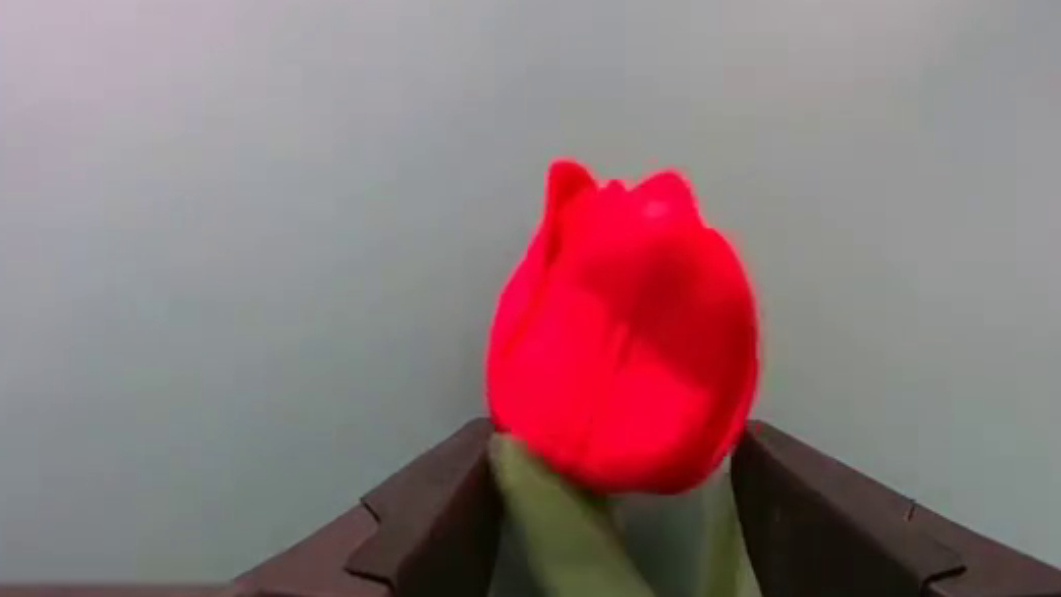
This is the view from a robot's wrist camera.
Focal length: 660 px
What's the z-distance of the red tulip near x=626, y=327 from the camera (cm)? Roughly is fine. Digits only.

8

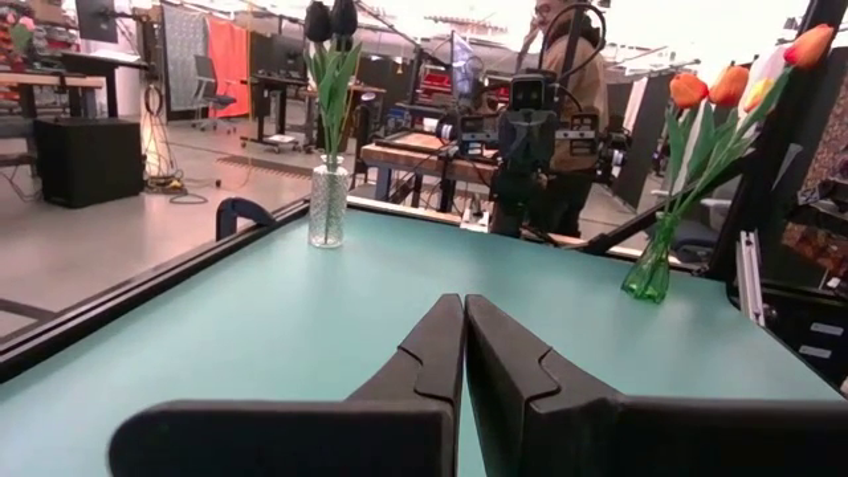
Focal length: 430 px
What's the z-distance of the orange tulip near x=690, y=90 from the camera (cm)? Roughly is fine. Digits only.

51

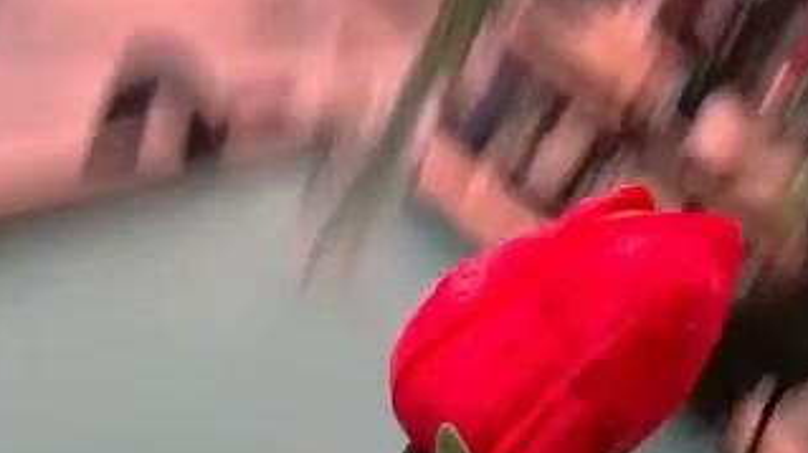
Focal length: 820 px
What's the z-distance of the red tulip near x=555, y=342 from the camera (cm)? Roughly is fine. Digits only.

9

